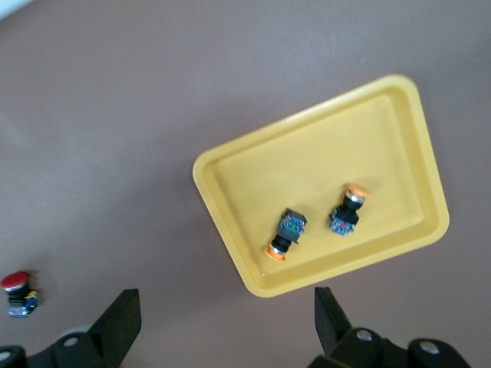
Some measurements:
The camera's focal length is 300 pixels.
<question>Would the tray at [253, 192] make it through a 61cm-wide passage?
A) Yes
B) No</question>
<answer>A)</answer>
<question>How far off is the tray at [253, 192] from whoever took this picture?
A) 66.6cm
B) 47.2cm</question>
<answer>B)</answer>
